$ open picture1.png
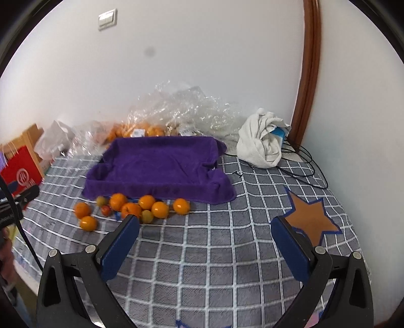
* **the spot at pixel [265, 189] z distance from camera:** 352 millimeters
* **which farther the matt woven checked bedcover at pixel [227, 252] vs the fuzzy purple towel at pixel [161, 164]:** The fuzzy purple towel
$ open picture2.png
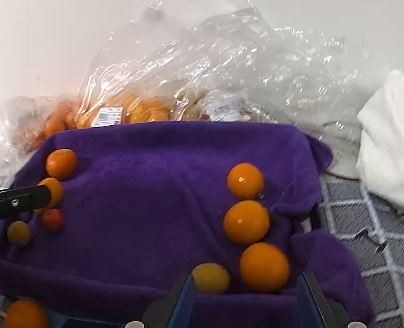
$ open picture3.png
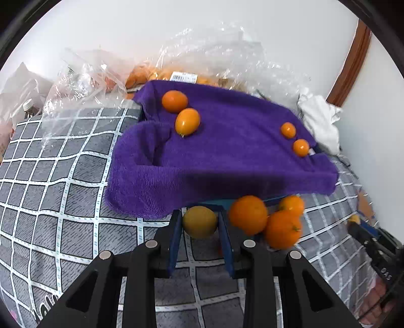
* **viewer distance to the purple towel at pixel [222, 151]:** 203 millimeters
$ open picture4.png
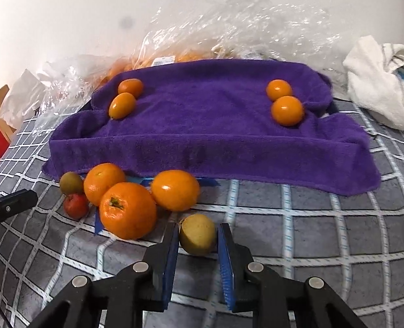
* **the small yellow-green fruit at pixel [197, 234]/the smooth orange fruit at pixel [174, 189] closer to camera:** The small yellow-green fruit
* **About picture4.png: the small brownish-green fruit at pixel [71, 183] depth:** 165 millimeters
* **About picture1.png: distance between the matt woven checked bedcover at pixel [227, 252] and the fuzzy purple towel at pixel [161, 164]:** 283 millimeters
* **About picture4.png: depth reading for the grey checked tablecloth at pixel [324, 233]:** 116 millimeters
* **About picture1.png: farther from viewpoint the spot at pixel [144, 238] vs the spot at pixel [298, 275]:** The spot at pixel [144, 238]
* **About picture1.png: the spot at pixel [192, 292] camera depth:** 182 millimeters
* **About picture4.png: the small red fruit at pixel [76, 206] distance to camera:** 147 millimeters
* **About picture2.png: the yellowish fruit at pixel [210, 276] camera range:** 152 millimeters
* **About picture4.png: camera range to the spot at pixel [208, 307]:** 96 millimeters
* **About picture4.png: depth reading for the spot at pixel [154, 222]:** 133 millimeters
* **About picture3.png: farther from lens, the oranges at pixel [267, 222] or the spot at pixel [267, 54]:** The spot at pixel [267, 54]
